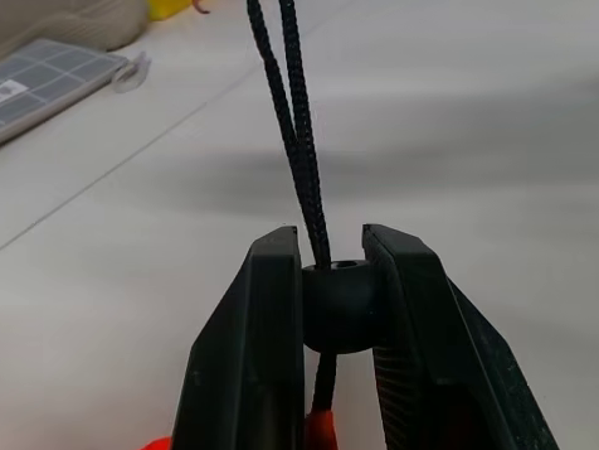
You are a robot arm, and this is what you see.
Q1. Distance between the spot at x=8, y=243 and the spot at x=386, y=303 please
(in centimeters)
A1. 23.3 cm

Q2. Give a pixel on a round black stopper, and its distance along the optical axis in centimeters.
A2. x=335, y=303, 8.1 cm

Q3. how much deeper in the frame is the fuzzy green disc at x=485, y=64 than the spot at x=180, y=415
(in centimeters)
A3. Not in the image

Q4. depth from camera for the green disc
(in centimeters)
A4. Not in this picture

